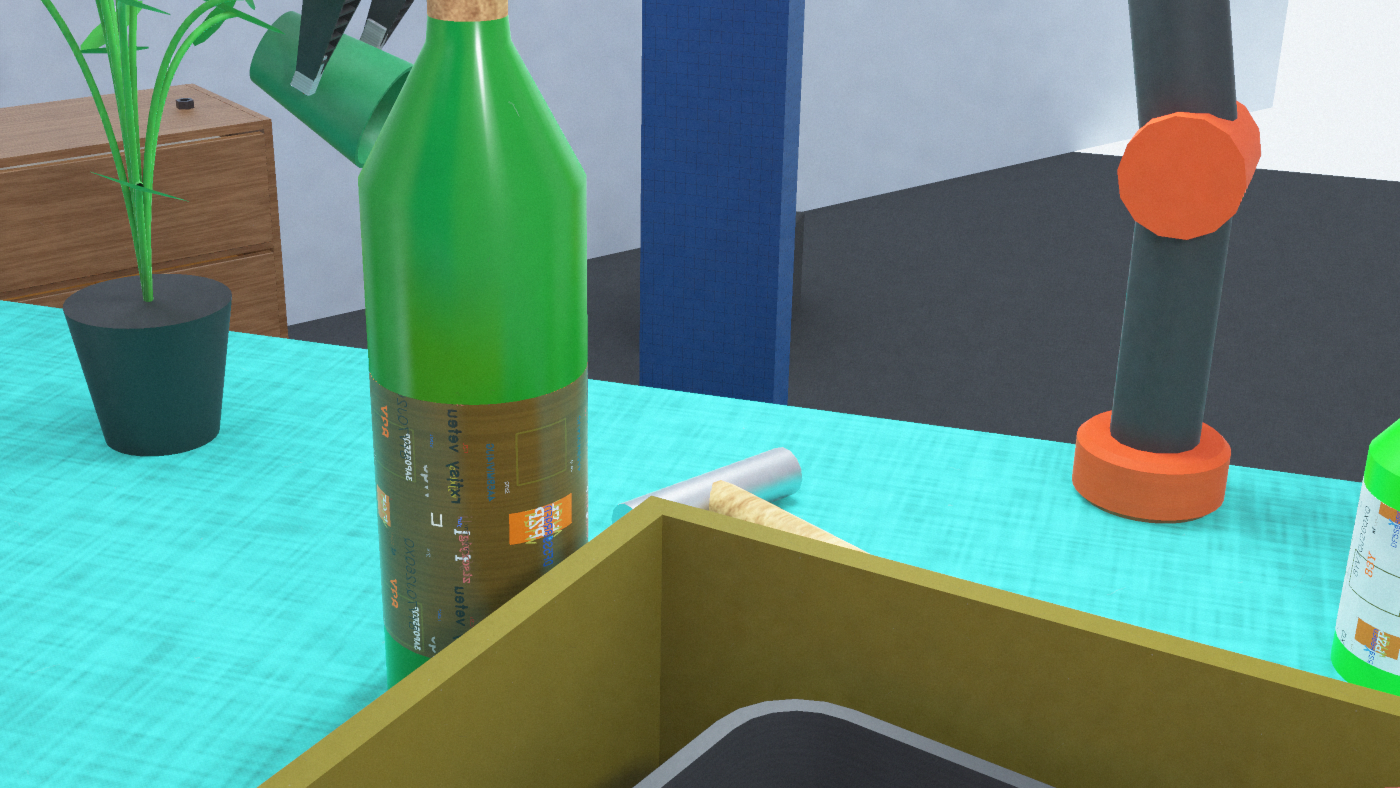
Is the separation between the cup at pixel column 337, row 87 and the camera under 50 centimeters? No.
camera to the bottle at pixel column 472, row 335 distance pls
Give it in centimeters. Round it. Reply in plain English. I'd estimate 65 centimeters.
Report the depth value at point column 440, row 439. Give it in centimeters. Round it. Reply in plain English. The depth is 67 centimeters.
Give the depth of point column 483, row 617 relative to the camera. Give it in centimeters. Round it. Reply in plain English. The camera is 70 centimeters from point column 483, row 617.
How far back is point column 163, row 579 relative to point column 441, row 683, as seen by the camera in centimeters? Round it. Reply in plain English. 30 centimeters behind.
Determine the additional camera distance of point column 306, row 248 over point column 973, row 734. Give it in centimeters. Round it. Reply in plain English. By about 298 centimeters.
